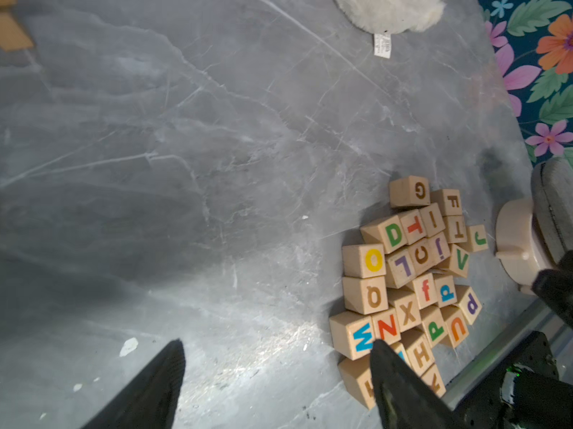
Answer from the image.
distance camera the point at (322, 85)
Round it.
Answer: 27cm.
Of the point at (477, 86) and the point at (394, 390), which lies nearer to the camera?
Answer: The point at (394, 390).
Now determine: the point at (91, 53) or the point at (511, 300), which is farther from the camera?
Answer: The point at (511, 300).
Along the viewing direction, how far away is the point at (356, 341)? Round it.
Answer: 22cm.
